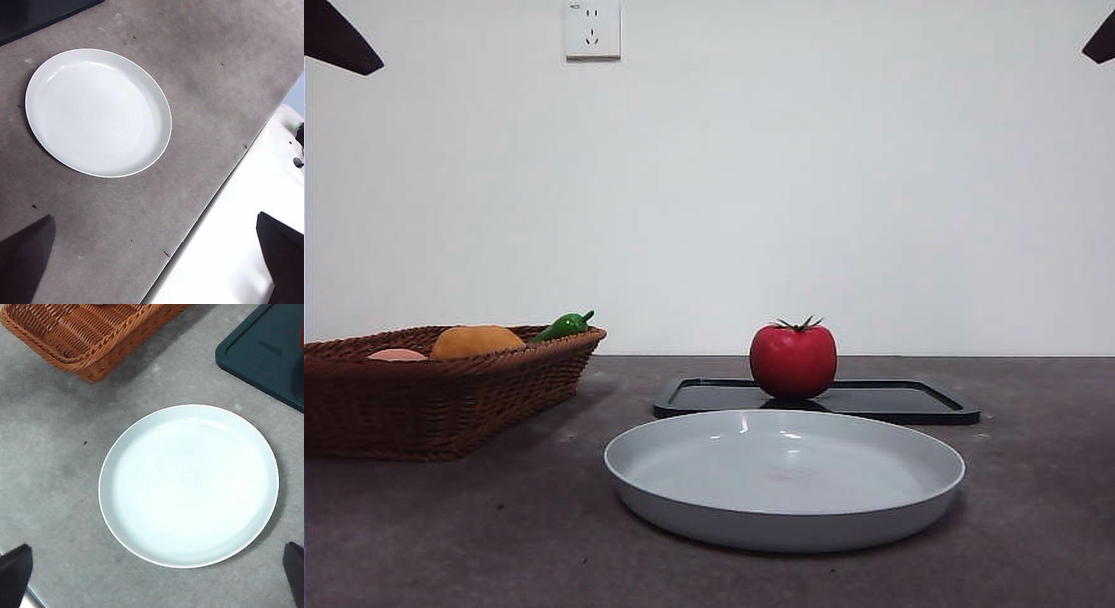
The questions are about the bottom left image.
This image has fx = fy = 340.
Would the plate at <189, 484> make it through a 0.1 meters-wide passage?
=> No.
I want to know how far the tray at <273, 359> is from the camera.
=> Approximately 0.416 meters.
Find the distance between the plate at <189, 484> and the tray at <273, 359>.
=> Approximately 0.191 meters.
